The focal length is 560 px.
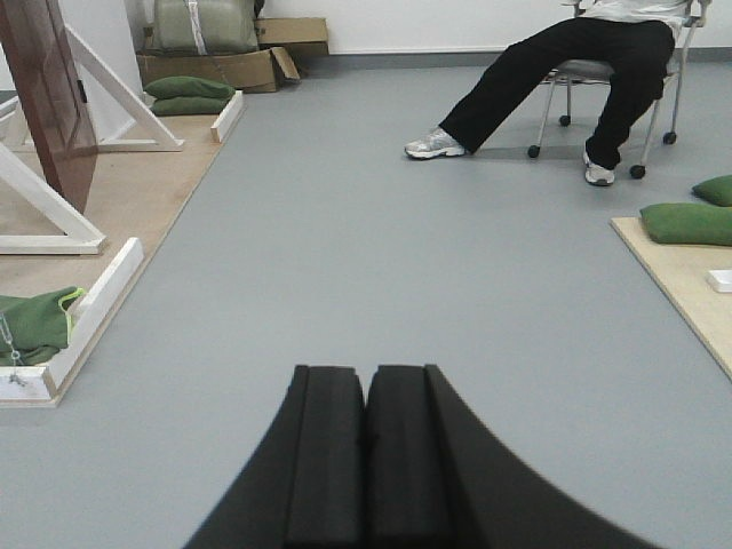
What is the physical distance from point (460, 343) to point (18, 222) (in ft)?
5.554

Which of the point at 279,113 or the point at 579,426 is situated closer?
the point at 579,426

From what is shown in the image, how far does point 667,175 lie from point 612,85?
50.2cm

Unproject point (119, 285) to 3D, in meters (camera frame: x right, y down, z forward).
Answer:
(-0.725, 0.089, 1.691)

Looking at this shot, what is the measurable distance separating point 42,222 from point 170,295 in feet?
2.516

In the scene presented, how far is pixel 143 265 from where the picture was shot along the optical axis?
185.1 centimetres

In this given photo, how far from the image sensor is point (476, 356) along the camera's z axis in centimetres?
146.4

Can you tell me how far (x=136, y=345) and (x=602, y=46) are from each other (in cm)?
203.8

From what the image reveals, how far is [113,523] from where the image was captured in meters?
1.080

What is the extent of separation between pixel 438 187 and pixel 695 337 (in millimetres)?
1138

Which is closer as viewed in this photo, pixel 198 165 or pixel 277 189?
pixel 277 189

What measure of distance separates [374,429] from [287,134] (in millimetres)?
2925

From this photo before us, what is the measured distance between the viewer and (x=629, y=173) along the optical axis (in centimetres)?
243.5

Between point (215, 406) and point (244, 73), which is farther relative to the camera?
point (244, 73)

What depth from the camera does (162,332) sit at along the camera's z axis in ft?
5.155

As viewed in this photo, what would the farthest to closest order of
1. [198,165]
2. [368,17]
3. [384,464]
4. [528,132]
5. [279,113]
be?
[368,17], [279,113], [528,132], [198,165], [384,464]

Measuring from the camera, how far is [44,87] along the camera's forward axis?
75.47 inches

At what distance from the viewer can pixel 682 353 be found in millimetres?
1457

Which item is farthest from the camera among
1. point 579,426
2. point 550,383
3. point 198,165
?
point 198,165

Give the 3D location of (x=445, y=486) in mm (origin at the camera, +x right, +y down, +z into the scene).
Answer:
(14, 41, 102)

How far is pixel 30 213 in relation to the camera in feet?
7.146

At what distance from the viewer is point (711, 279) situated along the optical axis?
66.24 inches

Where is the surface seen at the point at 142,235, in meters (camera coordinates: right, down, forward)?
(-0.789, -0.072, 2.028)
